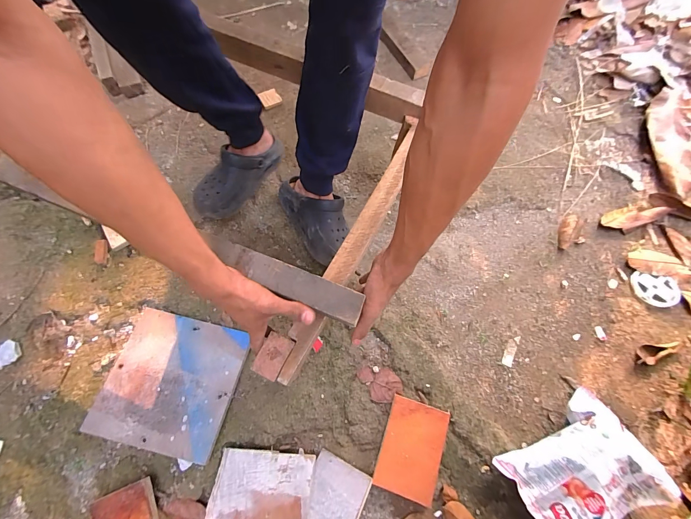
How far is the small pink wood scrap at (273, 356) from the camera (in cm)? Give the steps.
Edge pixels: (283, 336), (262, 376)
Real size ~ 6.5 cm
Size in the image = sqrt((283 - 262)**2 + (376 - 336)**2) = 45 px
Focal length ~ 310 px
Depth = focal length * real size / size in the image = 310 * 6.5 / 45 = 44.8 cm
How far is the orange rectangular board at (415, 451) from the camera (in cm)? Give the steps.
Edge pixels: (425, 404), (400, 496)
Real size ~ 18.6 cm
Size in the image = sqrt((425 - 400)**2 + (496 - 404)**2) = 95 px
Depth = focal length * real size / size in the image = 310 * 18.6 / 95 = 60.7 cm
